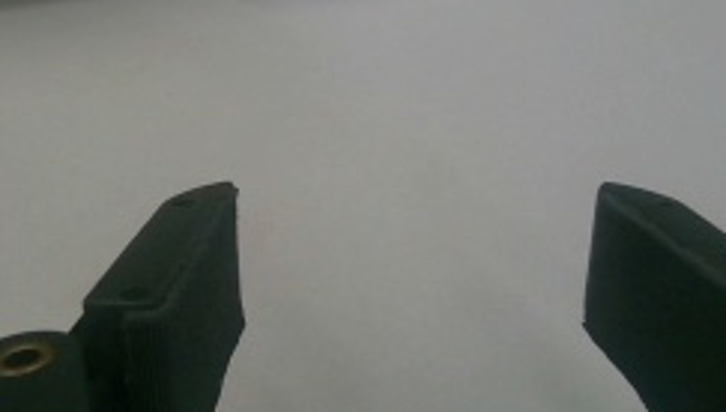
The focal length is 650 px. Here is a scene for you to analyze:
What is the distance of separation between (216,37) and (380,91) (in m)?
0.074

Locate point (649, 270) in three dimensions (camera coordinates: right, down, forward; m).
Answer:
(0.038, 0.009, 0.088)

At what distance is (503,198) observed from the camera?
0.212 metres

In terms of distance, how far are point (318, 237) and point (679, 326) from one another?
12.6 centimetres

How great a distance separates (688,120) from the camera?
243 mm

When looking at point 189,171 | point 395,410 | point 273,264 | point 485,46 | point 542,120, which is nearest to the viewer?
point 395,410

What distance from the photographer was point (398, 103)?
24.2cm

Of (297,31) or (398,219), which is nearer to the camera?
(398,219)

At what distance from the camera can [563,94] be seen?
25.0cm

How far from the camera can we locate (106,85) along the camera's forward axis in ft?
0.786

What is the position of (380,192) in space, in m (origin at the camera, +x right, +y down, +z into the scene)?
(0.006, -0.004, 0.210)

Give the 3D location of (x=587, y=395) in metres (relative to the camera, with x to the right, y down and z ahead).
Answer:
(0.056, 0.048, 0.167)

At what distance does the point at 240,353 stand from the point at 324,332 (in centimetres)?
2.3

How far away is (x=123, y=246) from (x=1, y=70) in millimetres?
106

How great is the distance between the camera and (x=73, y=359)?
0.213 feet

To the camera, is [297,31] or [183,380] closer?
[183,380]

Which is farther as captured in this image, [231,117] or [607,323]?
[231,117]

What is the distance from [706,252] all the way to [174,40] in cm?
22.7

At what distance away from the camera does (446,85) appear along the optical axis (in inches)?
9.83

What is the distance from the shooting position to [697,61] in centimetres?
26.9

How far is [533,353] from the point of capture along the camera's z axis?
0.571ft

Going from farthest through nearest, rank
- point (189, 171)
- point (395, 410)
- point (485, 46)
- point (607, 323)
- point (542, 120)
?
1. point (485, 46)
2. point (542, 120)
3. point (189, 171)
4. point (395, 410)
5. point (607, 323)

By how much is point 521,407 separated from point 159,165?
13.3 cm
